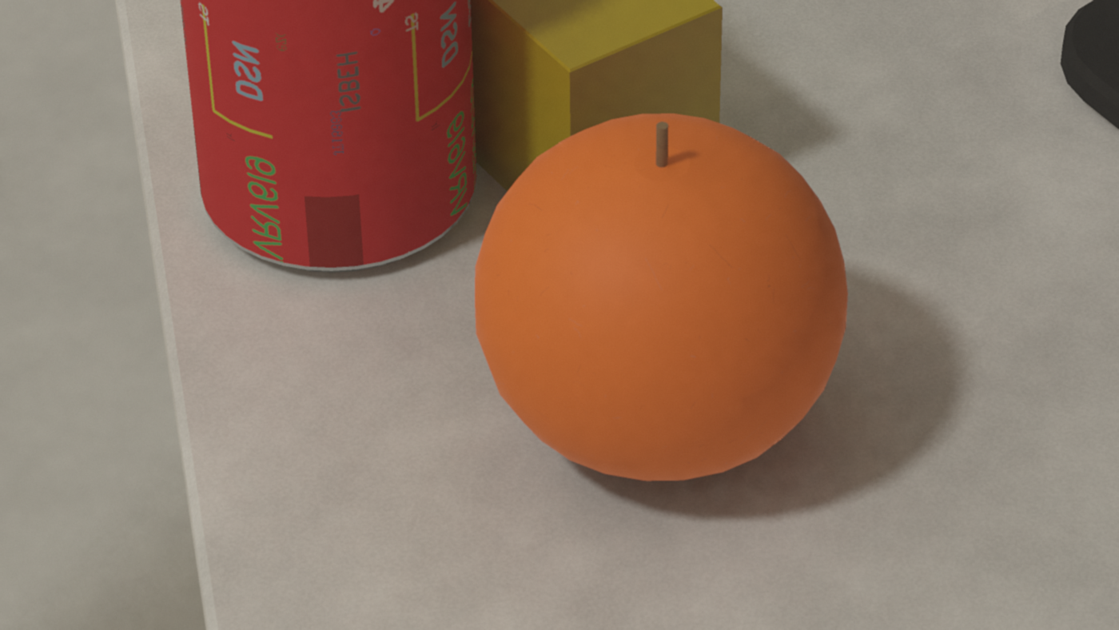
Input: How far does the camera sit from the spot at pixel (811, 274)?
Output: 70.0 centimeters
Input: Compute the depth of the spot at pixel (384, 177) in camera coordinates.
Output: 76.8 centimeters
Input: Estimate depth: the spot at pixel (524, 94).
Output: 78.0 centimeters
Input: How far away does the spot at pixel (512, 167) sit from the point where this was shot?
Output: 80.1 centimeters
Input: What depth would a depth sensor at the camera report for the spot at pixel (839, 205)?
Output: 80.5 centimeters
